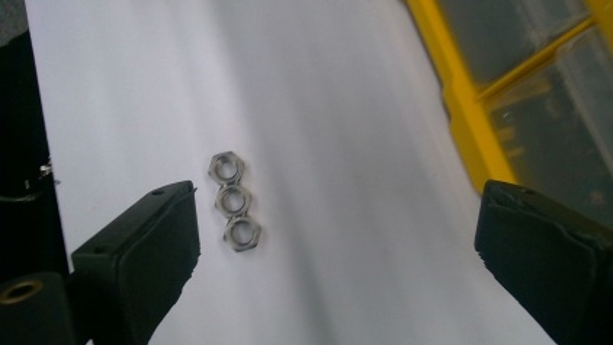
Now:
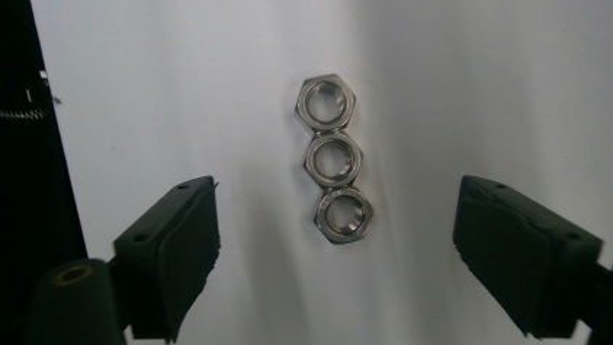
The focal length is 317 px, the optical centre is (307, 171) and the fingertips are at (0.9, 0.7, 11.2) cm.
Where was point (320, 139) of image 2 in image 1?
[224, 188]
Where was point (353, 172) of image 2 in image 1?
[246, 206]
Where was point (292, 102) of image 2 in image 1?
[207, 169]
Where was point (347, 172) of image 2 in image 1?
[242, 207]
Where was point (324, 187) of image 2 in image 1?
[229, 217]
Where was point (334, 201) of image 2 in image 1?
[236, 224]
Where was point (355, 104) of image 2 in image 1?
[245, 167]
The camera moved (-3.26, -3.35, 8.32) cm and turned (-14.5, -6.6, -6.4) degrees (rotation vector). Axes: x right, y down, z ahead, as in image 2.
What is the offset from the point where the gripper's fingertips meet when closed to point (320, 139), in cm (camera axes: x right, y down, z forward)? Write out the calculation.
In image 1: (224, 188)
Lens distortion: small
Corrected for the turn = (224, 188) rotated by (14.5, 6.6, 6.4) degrees = (264, 100)
Disparity in x = 264 - 320 = -56 px
Pixels from centre = 264 - 307 = -43 px
Depth = (focal length × move right - pixels from centre × move ahead) / disparity = (317 × (-3.26) - (-43) × 8.32) / (-56) = (-1033.42 - (-357.76)) / (-56) = -675.66 / (-56) = 12.1 cm
Right of the camera = (x - centre x) × depth / focal length = (320 - 307) × 12.1 / 317 = 0.5 cm
Down from the camera = (y - centre y) × depth / focal length = (139 - 171) × 12.1 / 317 = -1.2 cm
Offset = (right, down, depth) - fingertips = (0.5, -1.2, 12.1) - (0.9, 0.7, 11.2) = (-0.4, -1.9, 0.9) cm
Would closing now pinch that exact spot? maybe
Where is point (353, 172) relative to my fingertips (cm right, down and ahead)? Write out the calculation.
In image 1: (246, 206)
Lens distortion: small
Corrected for the turn = (246, 206) rotated by (14.5, 6.6, 6.4) degrees = (284, 121)
Disparity in x = 284 - 353 = -69 px
Pixels from centre = 284 - 307 = -23 px
Depth = (focal length × move right - pixels from centre × move ahead) / disparity = (317 × (-3.26) - (-23) × 8.32) / (-69) = (-1033.42 - (-191.36)) / (-69) = -842.06 / (-69) = 12.2 cm
Right of the camera = (x - centre x) × depth / focal length = (353 - 307) × 12.2 / 317 = 1.8 cm
Down from the camera = (y - centre y) × depth / focal length = (172 - 171) × 12.2 / 317 = 0.0 cm
Offset = (right, down, depth) - fingertips = (1.8, 0.0, 12.2) - (0.9, 0.7, 11.2) = (0.9, -0.7, 1.0) cm
Would closing now pinch that exact spot? maybe
